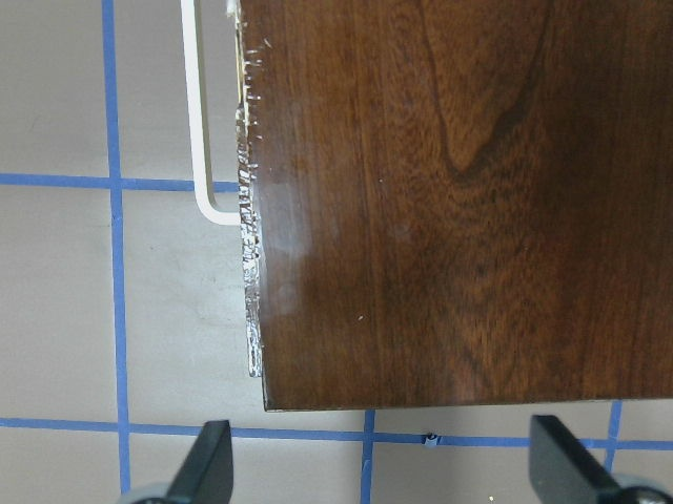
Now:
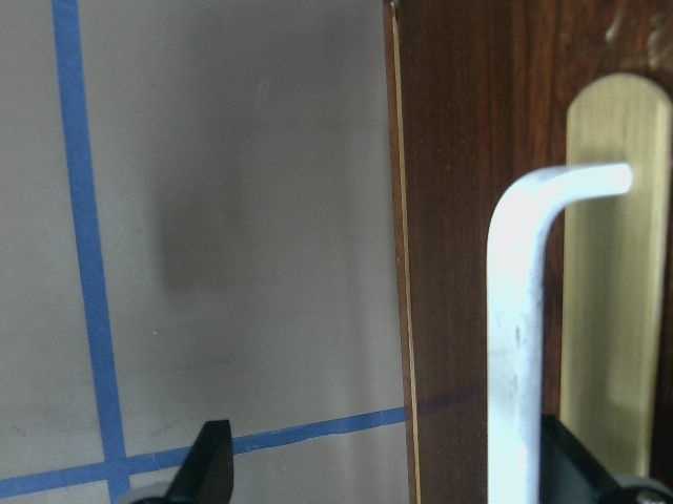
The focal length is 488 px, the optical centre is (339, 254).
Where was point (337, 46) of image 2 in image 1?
out of view
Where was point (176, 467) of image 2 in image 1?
[146, 191]
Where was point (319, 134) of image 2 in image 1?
out of view
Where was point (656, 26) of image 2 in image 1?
out of view
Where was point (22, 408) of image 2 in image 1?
[71, 137]
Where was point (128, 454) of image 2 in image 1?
[121, 176]
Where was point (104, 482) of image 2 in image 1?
[108, 190]
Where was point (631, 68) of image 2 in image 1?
out of view
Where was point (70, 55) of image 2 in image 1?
out of view
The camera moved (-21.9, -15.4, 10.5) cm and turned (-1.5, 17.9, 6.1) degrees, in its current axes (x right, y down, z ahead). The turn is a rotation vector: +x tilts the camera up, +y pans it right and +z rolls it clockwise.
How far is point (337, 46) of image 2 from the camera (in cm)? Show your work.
In image 1: out of view, so can't triangulate
Estimated depth: about 24.6 cm
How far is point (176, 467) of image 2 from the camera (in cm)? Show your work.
In image 1: (146, 191)
Lens distortion: small
Corrected for the turn = (146, 191) rotated by (1.5, -17.9, -6.1) degrees = (-72, 198)
Disparity in y = 198 - 467 = -269 px
Pixels from centre = 198 - 254 = -56 px
Depth = (focal length * move down - pixels from centre * move ahead) / disparity = (488 * (-15.4) - (-56) * 10.5) / (-269) = (-7515.2 - (-588)) / (-269) = -6927.2 / (-269) = 25.8 cm
